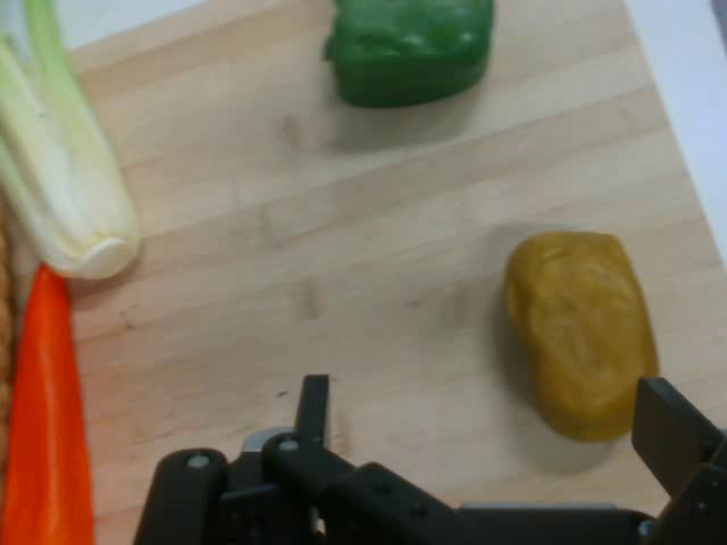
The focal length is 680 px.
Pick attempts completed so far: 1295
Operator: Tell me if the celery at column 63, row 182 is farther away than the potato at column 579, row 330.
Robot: Yes.
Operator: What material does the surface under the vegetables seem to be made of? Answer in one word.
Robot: Wood
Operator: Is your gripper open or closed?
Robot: My gripper is open.
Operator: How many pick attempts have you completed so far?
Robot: I have completed 1295 pick attempts so far.
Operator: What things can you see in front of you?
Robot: I can see a green pepper, a yellow-brown potato, a pale green and white stalk vegetable, and a long orange-red vegetable on a wooden surface.
